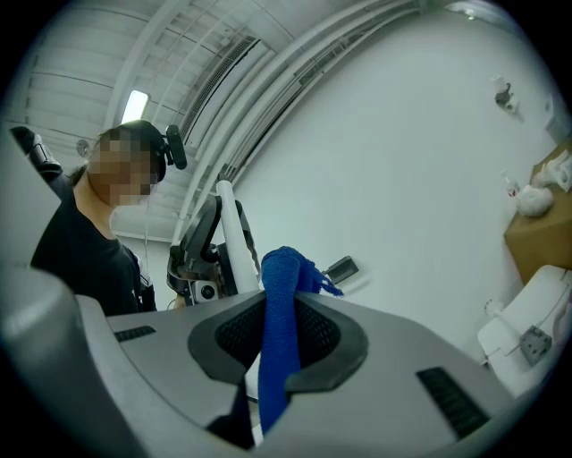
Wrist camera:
Which sits further from the lens, the cloth seen at (285, 273) or point (350, 278)? Answer in a sentence. Point (350, 278) is further away.
Which one's further back, point (256, 183) or point (323, 225)? Answer in a sentence. Point (256, 183) sits farther back.
Could you estimate how far point (237, 155) is from the camera in centimetres? Tell me briefly. 149.5 cm.
